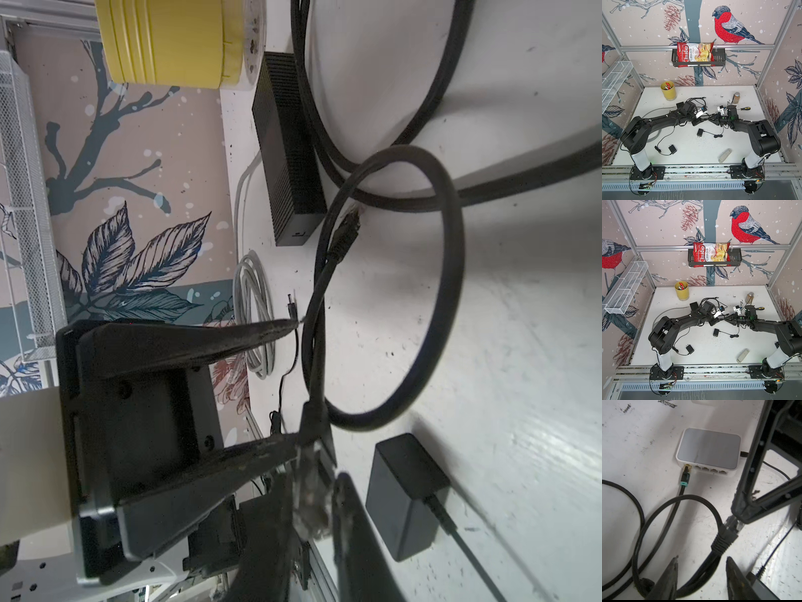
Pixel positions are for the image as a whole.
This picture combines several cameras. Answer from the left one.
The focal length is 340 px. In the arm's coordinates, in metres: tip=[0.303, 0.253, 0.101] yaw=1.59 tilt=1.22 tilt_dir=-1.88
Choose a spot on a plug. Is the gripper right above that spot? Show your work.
Plug: pixel (310, 500)
Where the gripper would land: (314, 488)
Gap right in the image ≈ 0.000 m
Gap up in the image ≈ -0.003 m
Image right, in the arm's axes = (cos(yaw), sin(yaw)) = (cos(1.59), sin(1.59)) = (-0.019, 1.000)
Image up, in the arm's axes = (-sin(yaw), cos(yaw)) = (-1.000, -0.019)
Move = gap right * image right + gap up * image up = 0.000 * (-0.019, 1.000) + (-0.003) * (-1.000, -0.019) = (0.003, 0.000) m
Goal = tip + move = (0.303, 0.253) + (0.003, 0.000) = (0.306, 0.253) m
Length of the move = sqrt(0.003^2 + 0.000^2) = 0.003 m
Lined up (within 0.02 m)? 0.003 < 0.02, so yes
